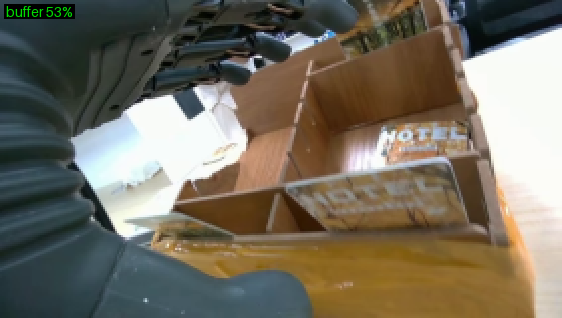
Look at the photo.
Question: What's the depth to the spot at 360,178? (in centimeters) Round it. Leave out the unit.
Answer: 8

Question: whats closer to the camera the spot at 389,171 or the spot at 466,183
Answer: spot at 389,171

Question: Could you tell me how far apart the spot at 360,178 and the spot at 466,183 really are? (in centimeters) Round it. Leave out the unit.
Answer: 5

